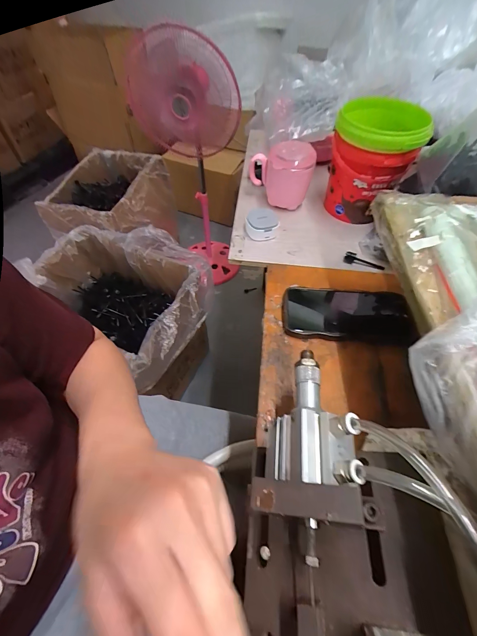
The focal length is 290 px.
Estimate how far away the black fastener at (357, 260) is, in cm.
45.8
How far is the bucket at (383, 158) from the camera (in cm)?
47.5
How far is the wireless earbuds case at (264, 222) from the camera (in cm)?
49.3
